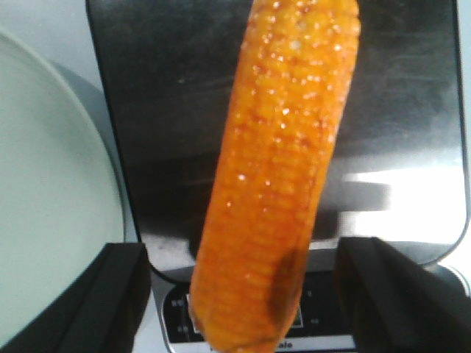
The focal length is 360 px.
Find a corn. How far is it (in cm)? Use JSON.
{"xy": [298, 56], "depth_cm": 10.3}
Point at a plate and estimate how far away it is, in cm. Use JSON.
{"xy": [61, 211], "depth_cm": 20.2}
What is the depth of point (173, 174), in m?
0.155
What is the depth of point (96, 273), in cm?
9.3
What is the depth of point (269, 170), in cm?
10.9
